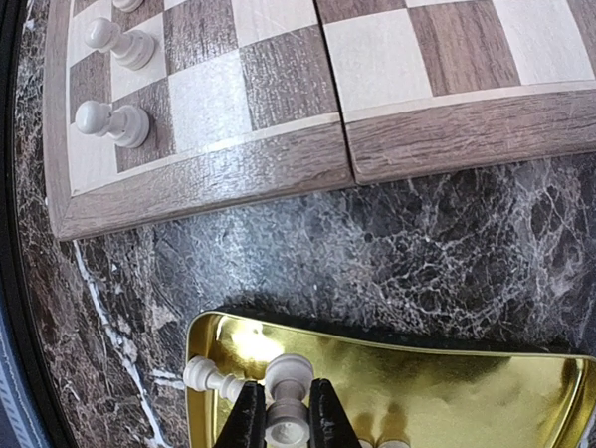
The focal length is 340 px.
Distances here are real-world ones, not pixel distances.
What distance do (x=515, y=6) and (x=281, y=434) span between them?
0.454ft

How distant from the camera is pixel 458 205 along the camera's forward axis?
0.114m

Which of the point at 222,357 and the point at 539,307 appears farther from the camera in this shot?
the point at 222,357

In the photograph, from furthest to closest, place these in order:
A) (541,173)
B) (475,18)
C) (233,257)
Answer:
(233,257)
(541,173)
(475,18)

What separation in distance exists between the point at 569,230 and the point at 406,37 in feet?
0.306

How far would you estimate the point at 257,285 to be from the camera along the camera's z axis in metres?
0.136

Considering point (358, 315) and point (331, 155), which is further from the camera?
point (358, 315)

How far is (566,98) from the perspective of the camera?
3.07 inches

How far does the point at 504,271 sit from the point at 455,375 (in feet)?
0.146

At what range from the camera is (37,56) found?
0.168m

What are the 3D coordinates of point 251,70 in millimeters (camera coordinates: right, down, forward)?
(-15, -50, 103)

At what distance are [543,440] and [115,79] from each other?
0.245 metres

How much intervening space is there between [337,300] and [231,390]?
5.6 centimetres

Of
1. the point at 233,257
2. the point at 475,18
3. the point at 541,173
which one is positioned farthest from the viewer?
the point at 233,257

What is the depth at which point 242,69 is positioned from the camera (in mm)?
104

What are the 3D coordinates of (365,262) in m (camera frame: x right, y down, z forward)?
(0.025, 0.014, 0.125)

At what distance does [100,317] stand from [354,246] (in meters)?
0.142

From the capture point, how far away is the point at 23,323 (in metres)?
0.190

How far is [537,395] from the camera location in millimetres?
106

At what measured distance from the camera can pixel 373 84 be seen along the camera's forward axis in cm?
9.4

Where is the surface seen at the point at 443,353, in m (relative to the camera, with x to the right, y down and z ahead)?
(0.051, 0.045, 0.107)

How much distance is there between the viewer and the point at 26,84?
0.563 ft

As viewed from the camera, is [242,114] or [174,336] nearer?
[242,114]
